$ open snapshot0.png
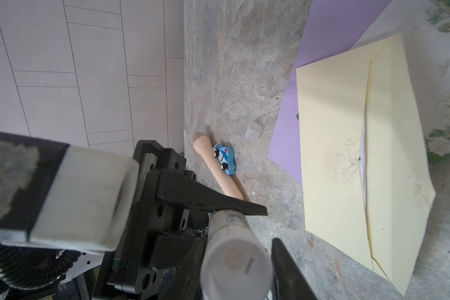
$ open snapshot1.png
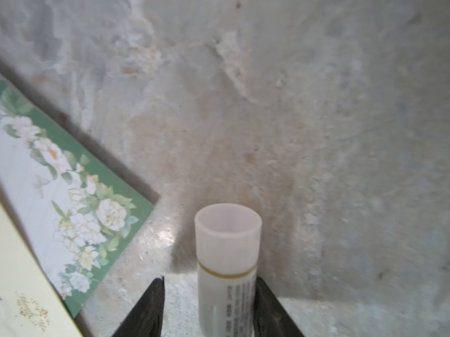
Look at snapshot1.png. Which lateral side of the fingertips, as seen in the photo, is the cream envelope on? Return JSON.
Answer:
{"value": "left"}
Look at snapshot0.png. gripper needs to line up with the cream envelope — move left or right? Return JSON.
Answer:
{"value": "right"}
